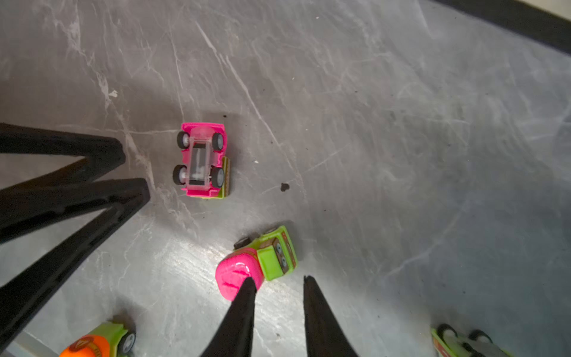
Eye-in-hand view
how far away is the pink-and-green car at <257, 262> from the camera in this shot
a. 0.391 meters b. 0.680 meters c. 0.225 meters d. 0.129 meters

d.

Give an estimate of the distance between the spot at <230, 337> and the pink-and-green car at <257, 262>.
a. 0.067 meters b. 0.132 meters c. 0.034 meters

a.

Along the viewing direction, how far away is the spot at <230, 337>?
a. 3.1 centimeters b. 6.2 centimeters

b.

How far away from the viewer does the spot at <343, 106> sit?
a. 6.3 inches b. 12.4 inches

a.

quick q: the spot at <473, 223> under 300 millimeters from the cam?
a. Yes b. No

a.

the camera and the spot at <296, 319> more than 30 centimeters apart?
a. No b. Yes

a.

